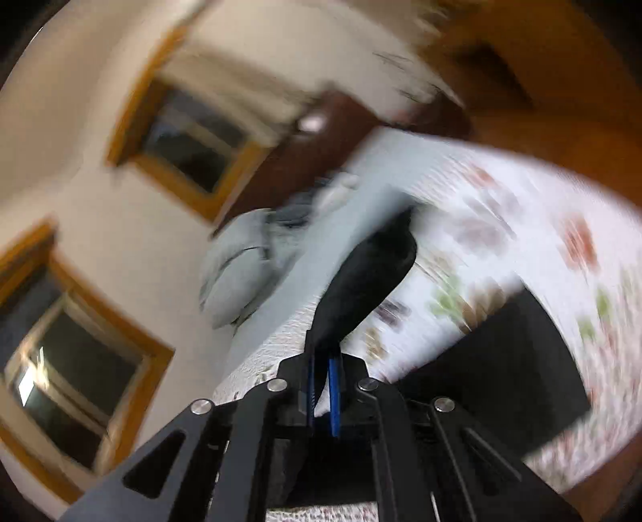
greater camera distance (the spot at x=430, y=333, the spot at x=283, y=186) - The spot at x=283, y=186
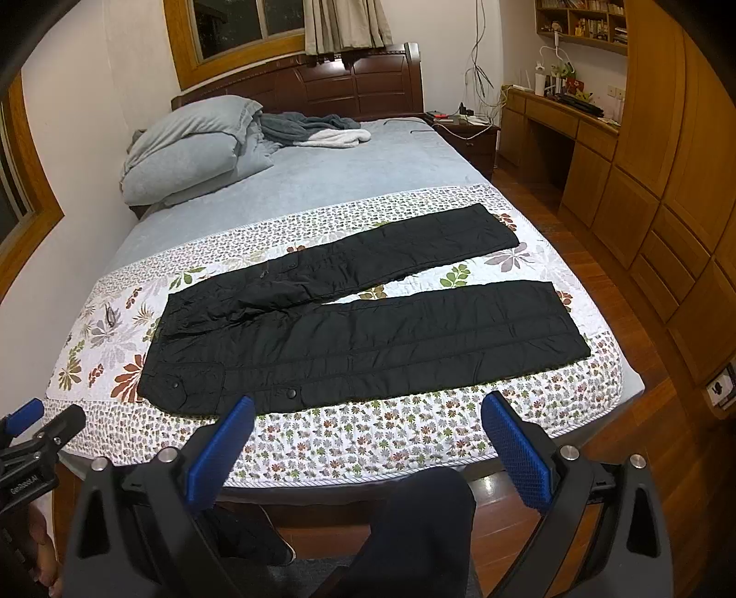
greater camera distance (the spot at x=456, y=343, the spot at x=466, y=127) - The spot at x=466, y=127
